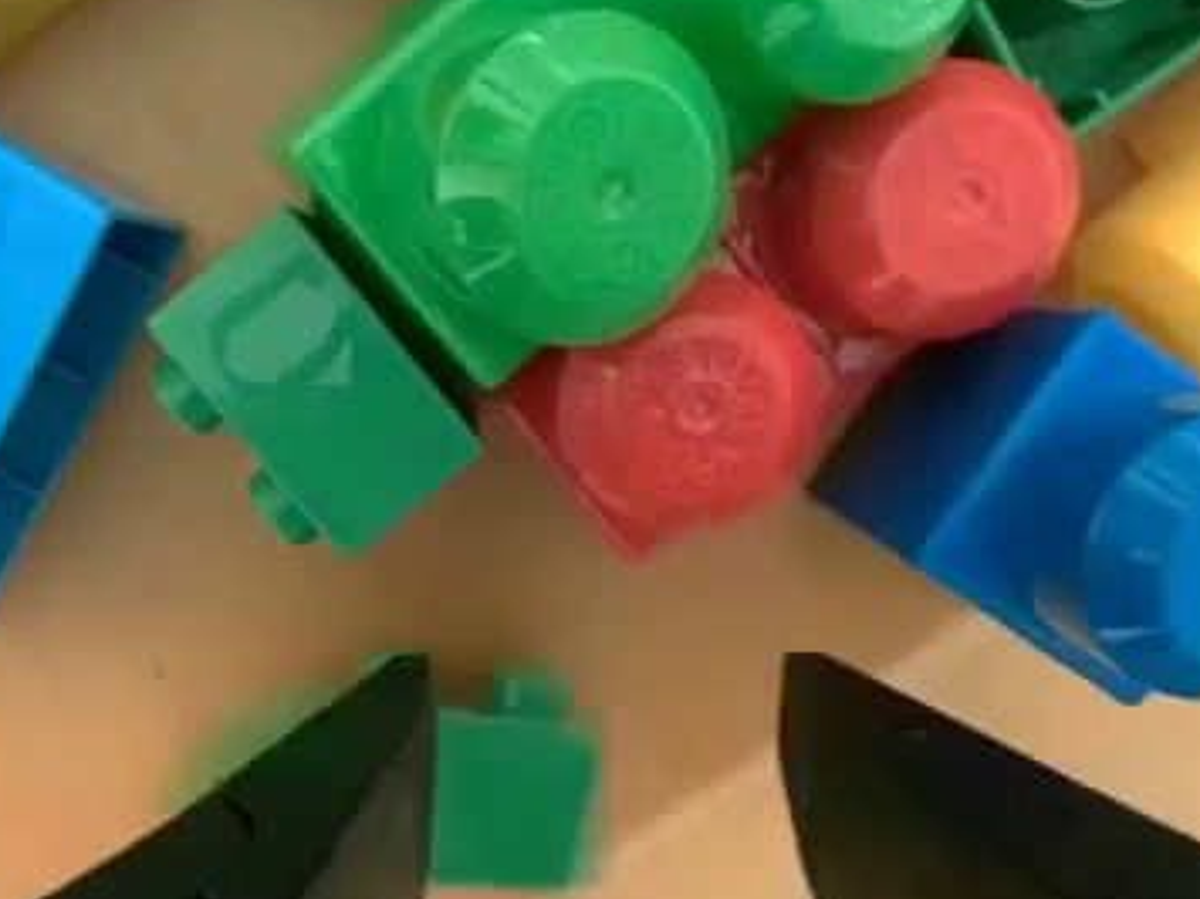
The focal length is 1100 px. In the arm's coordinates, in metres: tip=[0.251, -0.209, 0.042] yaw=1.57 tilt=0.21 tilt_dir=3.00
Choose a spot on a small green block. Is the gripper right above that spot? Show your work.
Small green block: at (512, 799)
Spot straight below the gripper: (566, 600)
Offset right in the image ≈ -0.009 m
Offset up in the image ≈ -0.021 m
Image right, in the arm's axes = (cos(yaw), sin(yaw)) = (cos(1.57), sin(1.57)) = (0.001, 1.000)
Image up, in the arm's axes = (-sin(yaw), cos(yaw)) = (-1.000, 0.001)
Move = offset right · image right + offset up · image up = -0.009 · (0.001, 1.000) + (-0.021) · (-1.000, 0.001) = (0.021, -0.009) m
Target = tip + move = (0.251, -0.209) + (0.021, -0.009) = (0.272, -0.218) m
Length of the move = √(0.021² + (-0.009)²) = 0.023 m
Lined up (within 0.02 m)? 0.023 ≥ 0.02, so no
